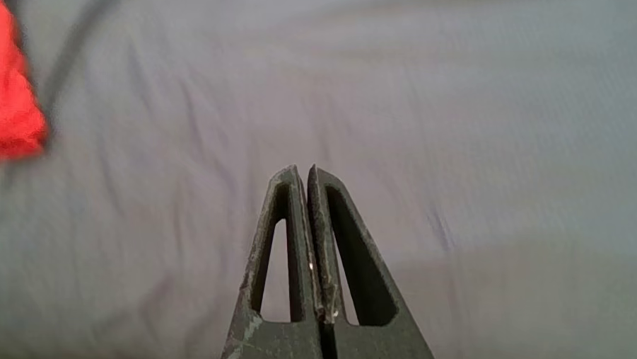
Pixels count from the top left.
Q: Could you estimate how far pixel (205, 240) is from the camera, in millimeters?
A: Approx. 321 mm.
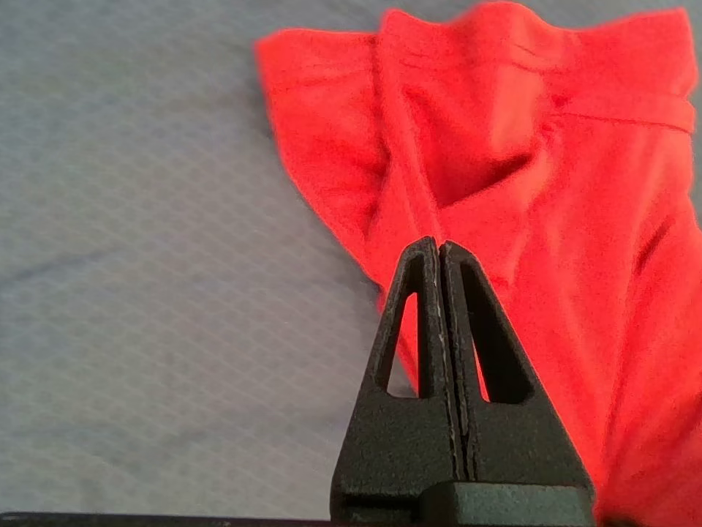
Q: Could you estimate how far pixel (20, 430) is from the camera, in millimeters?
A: Approx. 197 mm.
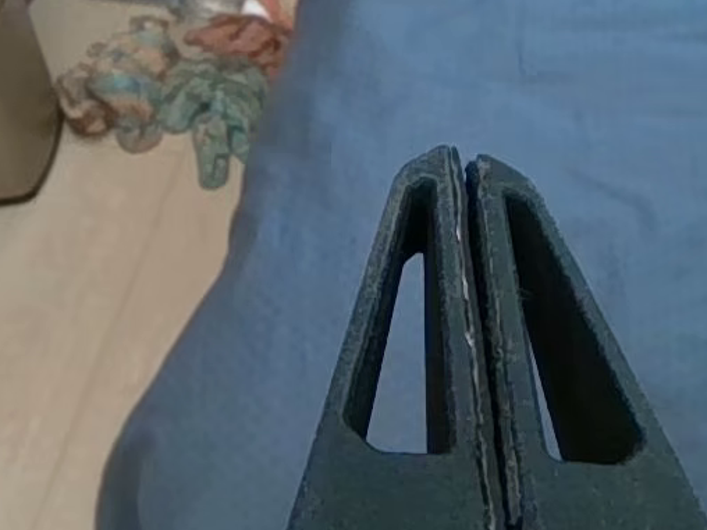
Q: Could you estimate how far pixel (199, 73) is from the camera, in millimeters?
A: Approx. 1330 mm.
